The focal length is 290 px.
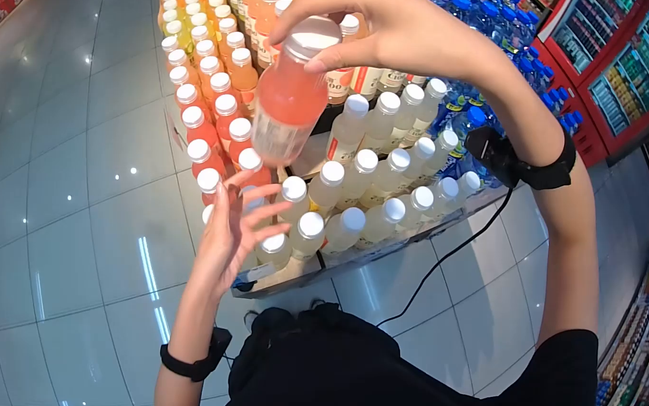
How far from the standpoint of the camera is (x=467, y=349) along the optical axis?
4.824 ft

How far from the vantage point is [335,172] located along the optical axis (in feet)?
1.605

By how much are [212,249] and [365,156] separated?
0.316 m

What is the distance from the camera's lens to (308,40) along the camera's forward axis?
6.78 inches

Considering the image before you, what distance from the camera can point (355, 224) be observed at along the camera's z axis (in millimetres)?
472

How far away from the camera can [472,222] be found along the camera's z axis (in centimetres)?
182.2

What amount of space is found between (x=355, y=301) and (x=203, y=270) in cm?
134.4

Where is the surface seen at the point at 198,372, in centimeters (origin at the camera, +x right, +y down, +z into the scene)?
(-14.8, 21.3, 29.6)

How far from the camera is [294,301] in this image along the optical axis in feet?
4.438

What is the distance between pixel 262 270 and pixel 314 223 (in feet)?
0.390

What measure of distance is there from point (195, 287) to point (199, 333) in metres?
0.063

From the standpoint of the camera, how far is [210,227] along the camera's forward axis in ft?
0.949

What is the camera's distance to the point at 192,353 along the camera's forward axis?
0.288 metres

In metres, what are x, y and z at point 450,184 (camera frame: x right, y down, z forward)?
(0.241, -0.036, 0.523)

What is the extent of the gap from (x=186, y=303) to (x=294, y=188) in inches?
9.86

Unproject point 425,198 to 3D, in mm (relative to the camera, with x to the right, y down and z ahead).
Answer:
(180, -9, 501)

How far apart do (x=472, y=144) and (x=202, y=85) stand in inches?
24.26

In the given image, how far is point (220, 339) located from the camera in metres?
0.346
